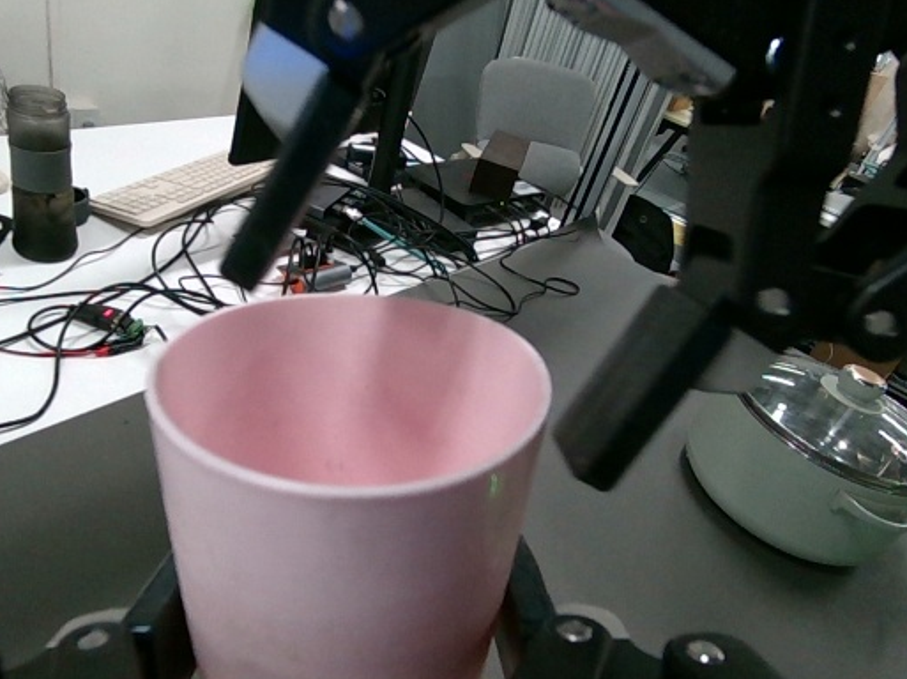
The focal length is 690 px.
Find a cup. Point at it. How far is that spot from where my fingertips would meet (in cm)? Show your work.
Where the fingertips would meet: pixel (353, 595), depth ≈ 16.4 cm
Cup: pixel (349, 439), depth ≈ 17.2 cm
Ahead = object depth - fingertip depth = 17.2 - 16.4 = 0.8 cm
Right of the fingertips ≈ -0.1 cm
Down from the fingertips ≈ -3.7 cm
Total distance = sqrt(ahead^2 + right^2 + down^2) = sqrt(0.8^2 + (-0.1)^2 + (-3.7)^2) = 3.8 cm
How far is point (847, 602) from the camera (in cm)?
72.6
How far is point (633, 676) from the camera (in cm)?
10.9
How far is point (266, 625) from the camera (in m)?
0.112
